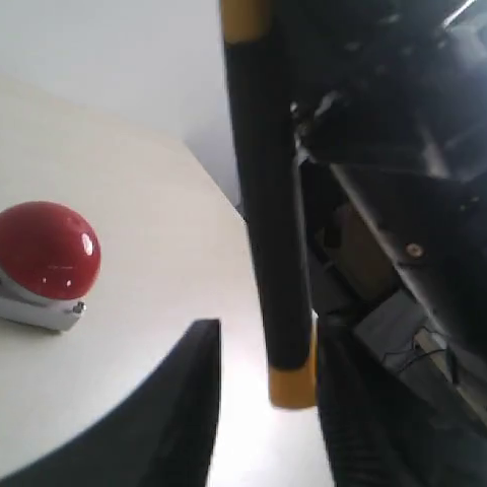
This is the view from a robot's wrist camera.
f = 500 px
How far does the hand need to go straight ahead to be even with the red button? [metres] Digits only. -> 0.244
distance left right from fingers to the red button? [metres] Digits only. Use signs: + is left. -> +0.167
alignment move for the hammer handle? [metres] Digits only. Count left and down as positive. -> +0.002, -0.038
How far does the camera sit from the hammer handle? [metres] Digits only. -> 0.106
